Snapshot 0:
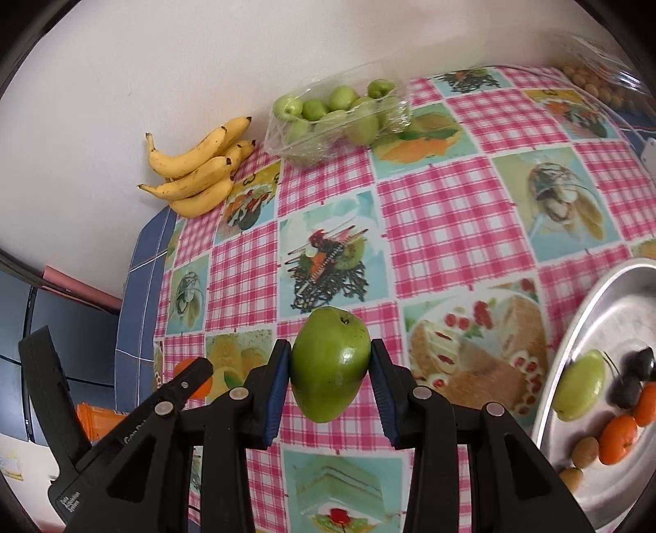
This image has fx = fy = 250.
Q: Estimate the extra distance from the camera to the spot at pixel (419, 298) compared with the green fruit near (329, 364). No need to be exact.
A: 9 cm
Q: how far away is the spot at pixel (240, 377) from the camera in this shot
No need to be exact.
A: 25 cm
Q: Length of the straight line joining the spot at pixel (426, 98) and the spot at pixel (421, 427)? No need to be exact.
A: 36 cm
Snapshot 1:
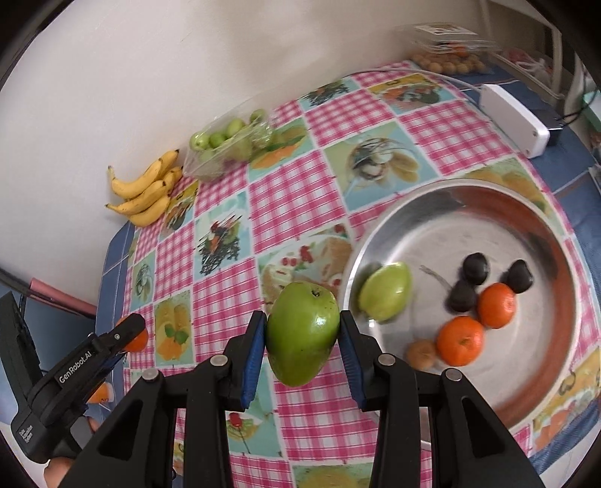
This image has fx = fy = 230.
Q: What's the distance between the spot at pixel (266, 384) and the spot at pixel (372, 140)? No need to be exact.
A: 32 cm
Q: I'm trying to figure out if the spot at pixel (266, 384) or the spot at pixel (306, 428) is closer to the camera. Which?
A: the spot at pixel (306, 428)
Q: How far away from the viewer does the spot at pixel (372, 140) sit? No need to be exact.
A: 27 cm
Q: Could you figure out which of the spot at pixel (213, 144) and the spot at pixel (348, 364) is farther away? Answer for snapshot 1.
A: the spot at pixel (213, 144)
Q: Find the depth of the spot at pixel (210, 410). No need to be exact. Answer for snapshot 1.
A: 5 cm
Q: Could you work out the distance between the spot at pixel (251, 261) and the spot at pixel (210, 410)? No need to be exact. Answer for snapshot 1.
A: 24 cm
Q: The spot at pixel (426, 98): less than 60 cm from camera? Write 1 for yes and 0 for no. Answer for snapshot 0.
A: 1
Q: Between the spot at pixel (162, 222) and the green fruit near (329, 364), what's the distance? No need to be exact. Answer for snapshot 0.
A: 61 cm
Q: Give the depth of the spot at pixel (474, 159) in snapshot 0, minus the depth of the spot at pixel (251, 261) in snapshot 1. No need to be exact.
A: -9 cm
